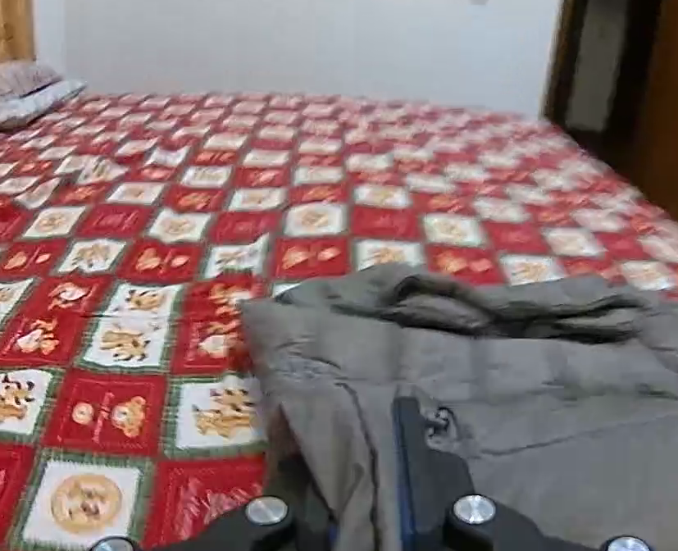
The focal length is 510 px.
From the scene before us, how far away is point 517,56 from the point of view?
2.29 meters

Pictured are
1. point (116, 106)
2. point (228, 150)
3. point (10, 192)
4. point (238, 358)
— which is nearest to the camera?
point (238, 358)

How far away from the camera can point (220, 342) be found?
1.531 feet

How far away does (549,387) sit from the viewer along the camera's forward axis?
36.3cm

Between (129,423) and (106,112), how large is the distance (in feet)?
3.84

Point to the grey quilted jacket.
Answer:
[668,448]

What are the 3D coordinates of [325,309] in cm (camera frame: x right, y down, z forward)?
(-1.3, 3.1, 46.5)

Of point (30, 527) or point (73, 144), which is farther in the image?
point (73, 144)

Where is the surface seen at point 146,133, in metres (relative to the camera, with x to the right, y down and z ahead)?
(-0.440, -0.323, 1.053)

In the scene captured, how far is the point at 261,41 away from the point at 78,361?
2174 mm

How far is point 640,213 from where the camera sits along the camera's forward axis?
87.1 centimetres

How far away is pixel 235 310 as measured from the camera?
51.3 cm

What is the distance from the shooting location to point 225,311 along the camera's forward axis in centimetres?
50.9

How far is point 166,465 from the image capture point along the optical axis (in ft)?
1.10

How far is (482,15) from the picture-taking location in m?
2.18

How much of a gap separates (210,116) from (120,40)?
143.6 centimetres

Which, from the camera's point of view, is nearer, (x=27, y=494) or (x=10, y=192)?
(x=27, y=494)

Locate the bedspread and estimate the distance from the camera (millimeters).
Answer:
(52, 383), 381 millimeters

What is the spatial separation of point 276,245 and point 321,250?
0.192ft
